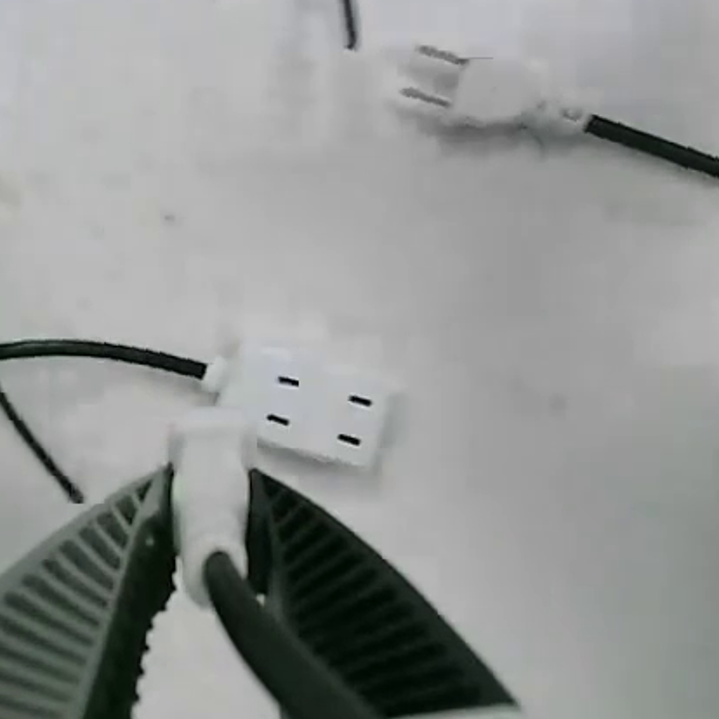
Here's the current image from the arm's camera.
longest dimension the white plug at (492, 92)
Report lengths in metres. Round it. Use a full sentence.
The estimated length of the white plug at (492, 92) is 0.05 m.
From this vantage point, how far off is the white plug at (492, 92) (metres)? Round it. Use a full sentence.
From where the picture was taken, the white plug at (492, 92) is about 0.23 m away.
